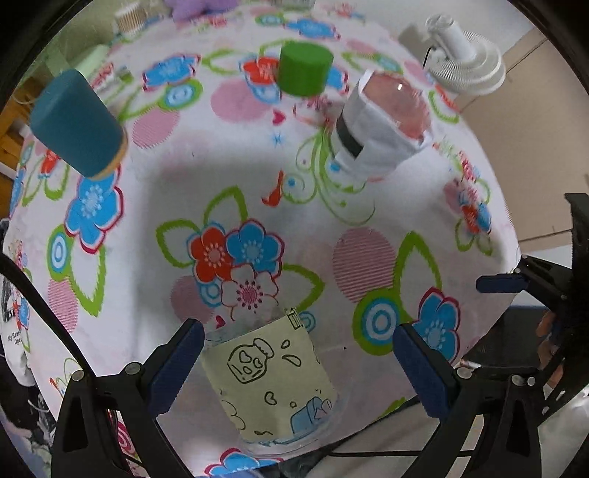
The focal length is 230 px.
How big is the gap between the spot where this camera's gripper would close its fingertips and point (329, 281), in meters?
0.047

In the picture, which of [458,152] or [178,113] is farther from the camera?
[458,152]

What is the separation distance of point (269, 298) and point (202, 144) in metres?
0.138

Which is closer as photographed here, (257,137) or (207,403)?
(207,403)

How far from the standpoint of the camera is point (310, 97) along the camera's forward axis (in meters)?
0.184

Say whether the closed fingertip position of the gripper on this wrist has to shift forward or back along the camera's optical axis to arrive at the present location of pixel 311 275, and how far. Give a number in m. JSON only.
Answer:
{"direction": "forward", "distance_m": 0.035}

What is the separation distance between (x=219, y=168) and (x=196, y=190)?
2.5cm

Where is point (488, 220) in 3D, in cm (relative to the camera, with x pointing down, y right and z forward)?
(-4.7, 24.2, 20.8)

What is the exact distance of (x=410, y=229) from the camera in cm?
18.4

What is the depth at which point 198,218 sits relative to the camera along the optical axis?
15.7 centimetres

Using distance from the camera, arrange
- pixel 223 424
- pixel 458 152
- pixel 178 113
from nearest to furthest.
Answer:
1. pixel 223 424
2. pixel 178 113
3. pixel 458 152

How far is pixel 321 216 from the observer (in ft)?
0.563

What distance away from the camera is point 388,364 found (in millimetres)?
167

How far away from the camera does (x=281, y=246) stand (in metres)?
0.164

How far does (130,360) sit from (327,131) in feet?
0.858

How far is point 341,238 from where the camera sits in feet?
0.564

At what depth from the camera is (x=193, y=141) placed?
162 millimetres

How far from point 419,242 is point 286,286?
125mm

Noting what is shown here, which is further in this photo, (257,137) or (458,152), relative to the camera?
(458,152)

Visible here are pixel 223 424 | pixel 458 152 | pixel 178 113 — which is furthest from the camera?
pixel 458 152

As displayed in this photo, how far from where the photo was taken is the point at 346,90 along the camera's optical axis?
0.194 meters

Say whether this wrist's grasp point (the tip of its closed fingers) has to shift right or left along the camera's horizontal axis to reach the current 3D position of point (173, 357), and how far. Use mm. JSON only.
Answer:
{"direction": "left", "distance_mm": 49}

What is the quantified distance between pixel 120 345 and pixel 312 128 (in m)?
0.250

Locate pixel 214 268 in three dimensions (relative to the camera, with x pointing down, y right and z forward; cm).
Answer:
(0.8, -5.9, 15.5)

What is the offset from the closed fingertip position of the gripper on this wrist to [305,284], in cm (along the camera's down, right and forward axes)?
(-1.4, 0.7, 3.3)

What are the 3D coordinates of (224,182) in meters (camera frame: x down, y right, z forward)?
(-0.057, -0.056, 0.162)

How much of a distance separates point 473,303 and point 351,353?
156mm
